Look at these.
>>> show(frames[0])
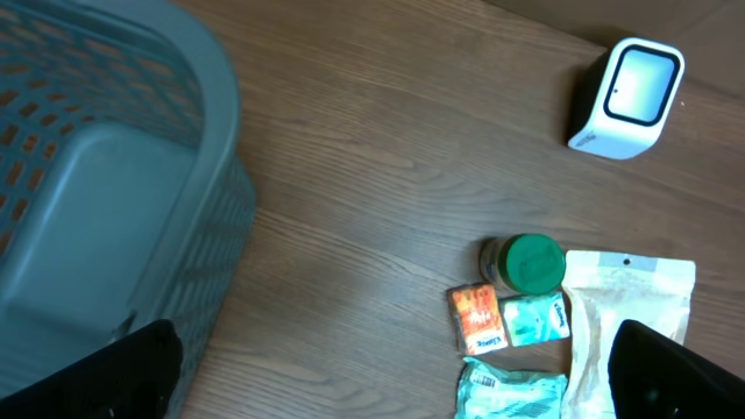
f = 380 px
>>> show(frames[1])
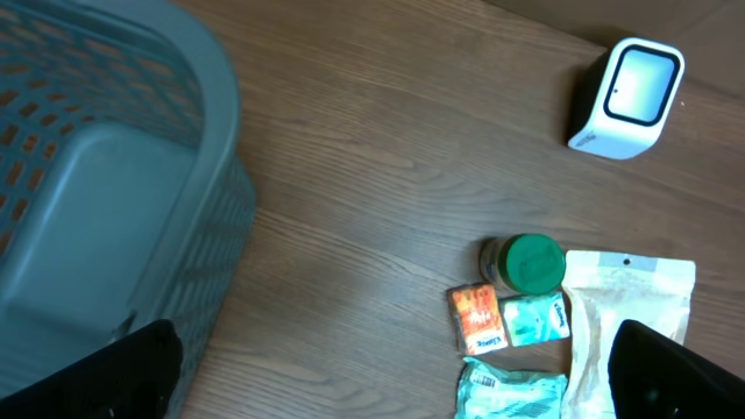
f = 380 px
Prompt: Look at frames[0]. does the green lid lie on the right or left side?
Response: right

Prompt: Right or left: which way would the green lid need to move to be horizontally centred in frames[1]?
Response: left

